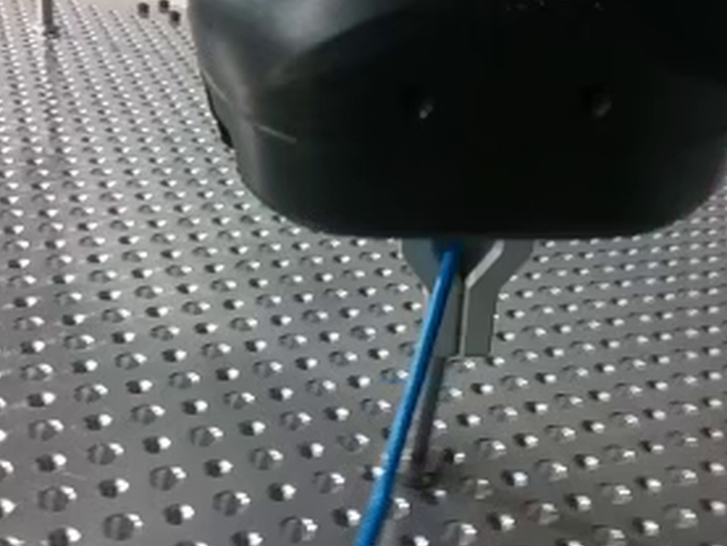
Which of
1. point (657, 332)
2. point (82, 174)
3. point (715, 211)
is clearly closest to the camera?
point (657, 332)

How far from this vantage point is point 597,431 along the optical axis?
0.27 meters

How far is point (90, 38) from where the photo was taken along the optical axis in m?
0.60

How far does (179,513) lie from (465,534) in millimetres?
79

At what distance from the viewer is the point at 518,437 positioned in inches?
10.32

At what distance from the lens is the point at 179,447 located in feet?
0.77

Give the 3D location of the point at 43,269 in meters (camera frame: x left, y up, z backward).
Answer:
(0.122, 0.001, -0.312)

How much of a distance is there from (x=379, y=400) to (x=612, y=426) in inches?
3.24

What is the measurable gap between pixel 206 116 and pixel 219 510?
12.46 inches

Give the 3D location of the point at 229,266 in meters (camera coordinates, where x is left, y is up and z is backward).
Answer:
(0.055, 0.003, -0.333)

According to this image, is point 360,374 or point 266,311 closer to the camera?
point 360,374

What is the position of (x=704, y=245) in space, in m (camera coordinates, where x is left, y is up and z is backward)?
(-0.186, 0.015, -0.427)

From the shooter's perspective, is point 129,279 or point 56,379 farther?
point 129,279

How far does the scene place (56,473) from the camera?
22.0cm

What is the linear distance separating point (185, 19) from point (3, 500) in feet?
1.81

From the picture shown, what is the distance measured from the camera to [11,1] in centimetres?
64.9

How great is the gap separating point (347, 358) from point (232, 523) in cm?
9.0

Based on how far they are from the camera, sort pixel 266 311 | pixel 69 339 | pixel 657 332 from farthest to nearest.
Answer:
pixel 657 332
pixel 266 311
pixel 69 339

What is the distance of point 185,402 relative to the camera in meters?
0.25

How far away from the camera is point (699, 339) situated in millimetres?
336

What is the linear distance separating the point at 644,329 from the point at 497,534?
0.15 m

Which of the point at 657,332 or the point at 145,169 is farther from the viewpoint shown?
the point at 145,169

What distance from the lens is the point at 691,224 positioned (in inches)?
17.82
